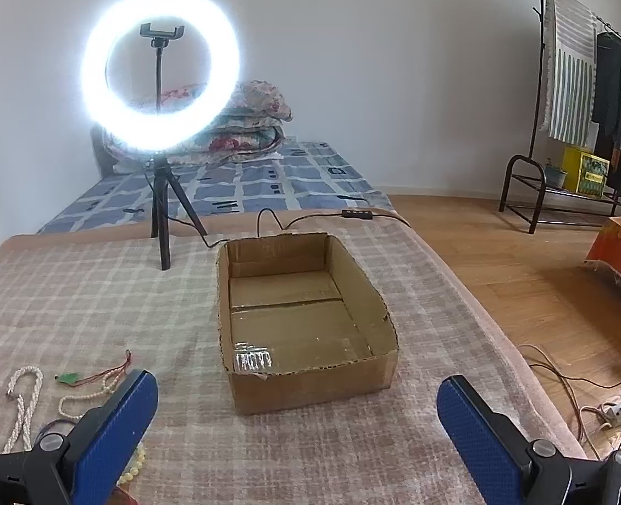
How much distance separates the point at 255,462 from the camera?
0.255 m

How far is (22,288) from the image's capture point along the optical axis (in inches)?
18.08

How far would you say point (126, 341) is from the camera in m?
0.378

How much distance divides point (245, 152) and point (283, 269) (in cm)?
90.3

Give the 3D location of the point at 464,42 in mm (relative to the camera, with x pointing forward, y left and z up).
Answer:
(1584, -925, 1257)

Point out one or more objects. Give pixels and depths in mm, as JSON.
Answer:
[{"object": "open cardboard box", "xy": [387, 331], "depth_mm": 347}]

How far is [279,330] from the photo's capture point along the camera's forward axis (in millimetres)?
409

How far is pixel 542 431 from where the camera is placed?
0.266 m

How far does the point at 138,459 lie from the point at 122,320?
223 millimetres

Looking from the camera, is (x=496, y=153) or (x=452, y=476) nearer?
(x=452, y=476)

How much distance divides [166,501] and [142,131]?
527 millimetres

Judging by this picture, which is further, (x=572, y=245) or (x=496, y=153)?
(x=496, y=153)

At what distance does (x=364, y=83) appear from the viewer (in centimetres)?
167.0

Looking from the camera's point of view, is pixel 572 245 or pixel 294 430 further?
pixel 572 245

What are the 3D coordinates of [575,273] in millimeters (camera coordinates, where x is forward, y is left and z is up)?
(1243, -1261, -75)

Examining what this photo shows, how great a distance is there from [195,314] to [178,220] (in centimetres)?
35.2

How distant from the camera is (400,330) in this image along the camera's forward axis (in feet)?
1.381

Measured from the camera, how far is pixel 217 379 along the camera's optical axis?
34.0cm
